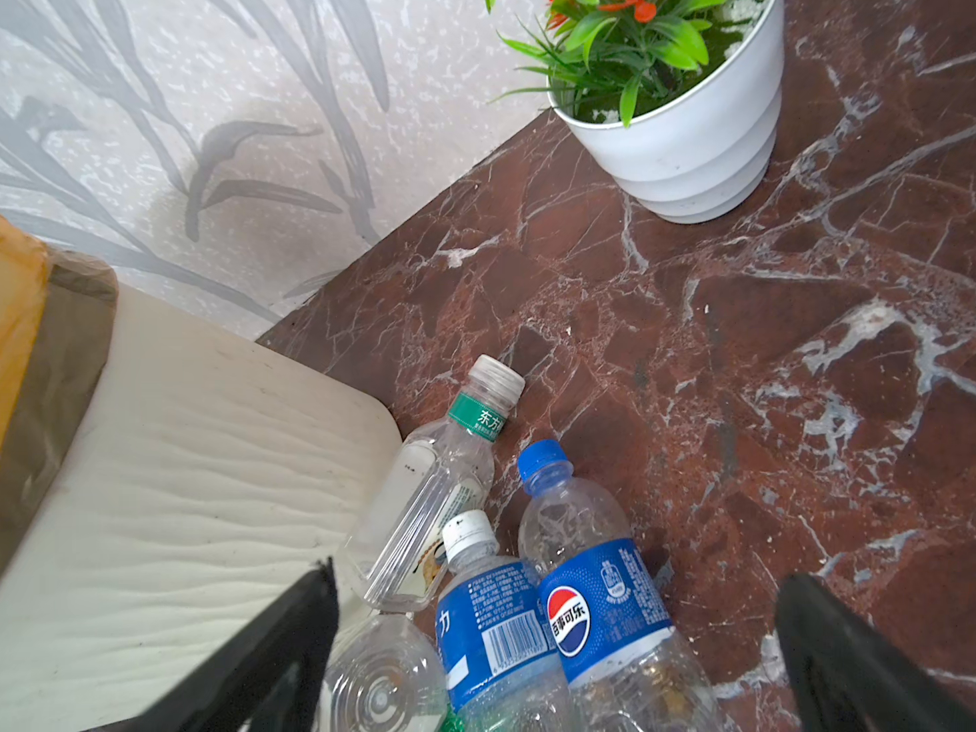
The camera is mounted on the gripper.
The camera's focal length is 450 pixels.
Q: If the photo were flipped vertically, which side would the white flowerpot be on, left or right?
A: right
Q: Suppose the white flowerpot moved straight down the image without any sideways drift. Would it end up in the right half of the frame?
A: yes
